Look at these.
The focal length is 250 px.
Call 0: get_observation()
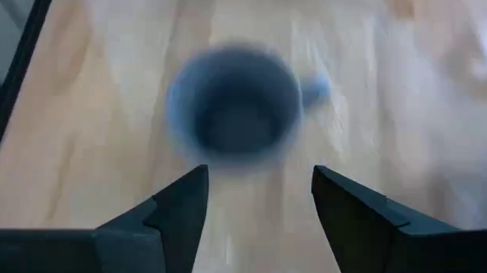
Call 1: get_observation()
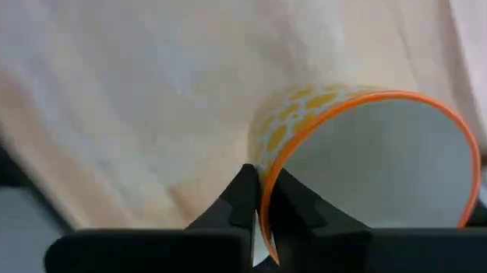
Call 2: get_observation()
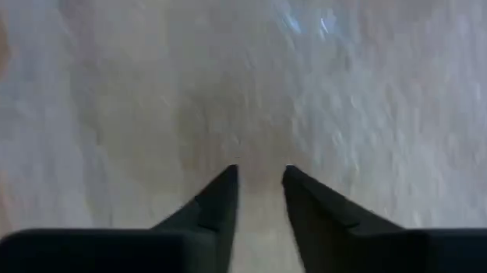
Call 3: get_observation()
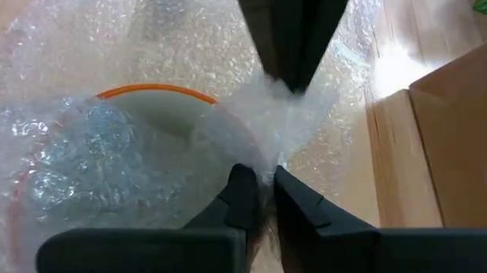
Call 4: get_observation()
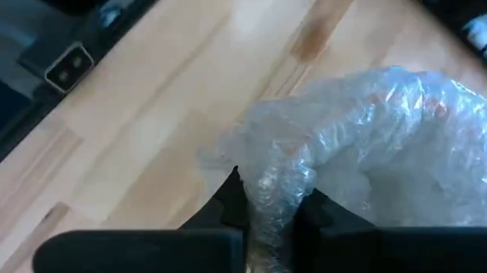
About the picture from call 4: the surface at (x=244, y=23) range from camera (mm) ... 282
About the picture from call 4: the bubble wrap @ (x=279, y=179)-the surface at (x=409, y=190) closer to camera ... bubble wrap @ (x=279, y=179)
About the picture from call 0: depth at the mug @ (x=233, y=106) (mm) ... 244
